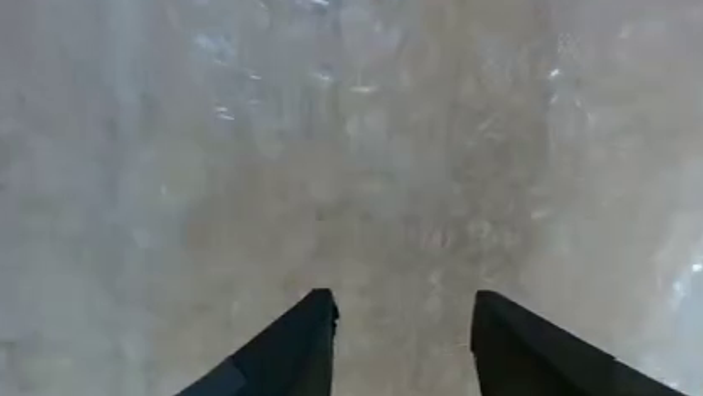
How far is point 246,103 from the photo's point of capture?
121 millimetres

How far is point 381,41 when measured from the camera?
0.12 m

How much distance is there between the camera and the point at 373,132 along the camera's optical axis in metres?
0.12

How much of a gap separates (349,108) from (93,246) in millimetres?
63

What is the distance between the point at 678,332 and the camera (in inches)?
5.20

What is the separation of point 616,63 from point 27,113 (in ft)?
0.43

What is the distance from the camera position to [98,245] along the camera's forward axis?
0.12 metres

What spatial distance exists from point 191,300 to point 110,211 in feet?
0.09

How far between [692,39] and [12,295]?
166 millimetres

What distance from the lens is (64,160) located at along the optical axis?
0.387 ft

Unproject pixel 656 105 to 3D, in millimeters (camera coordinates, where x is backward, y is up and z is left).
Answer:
(-130, 22, -74)

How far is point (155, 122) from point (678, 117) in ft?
0.40

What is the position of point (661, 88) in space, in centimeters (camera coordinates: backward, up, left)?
(-13.0, 2.6, -7.5)

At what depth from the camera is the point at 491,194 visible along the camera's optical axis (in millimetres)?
127

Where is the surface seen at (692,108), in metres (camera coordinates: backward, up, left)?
(-0.131, 0.022, -0.083)

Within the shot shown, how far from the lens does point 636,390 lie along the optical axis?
0.210ft

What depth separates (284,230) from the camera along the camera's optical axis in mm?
122
